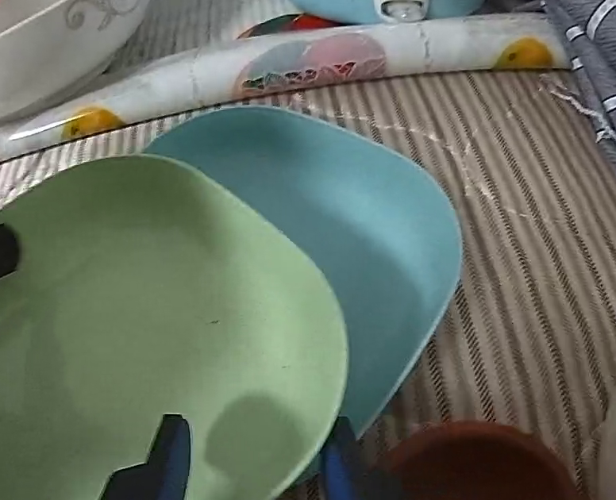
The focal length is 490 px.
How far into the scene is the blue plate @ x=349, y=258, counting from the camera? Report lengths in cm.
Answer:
18.6 centimetres
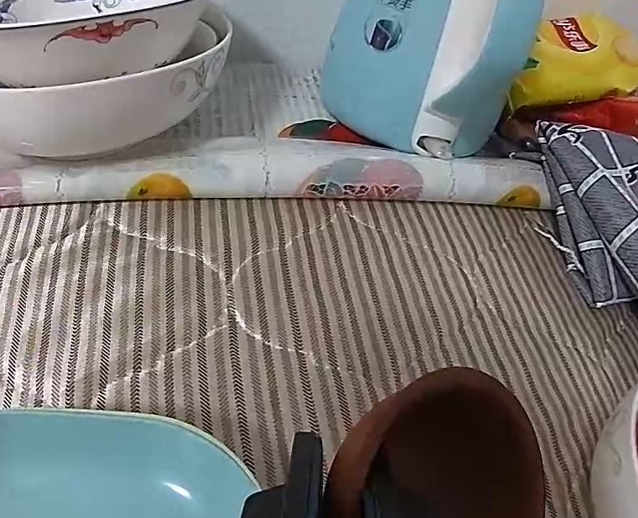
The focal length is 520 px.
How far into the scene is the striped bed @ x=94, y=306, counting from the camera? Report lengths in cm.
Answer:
24.3 centimetres
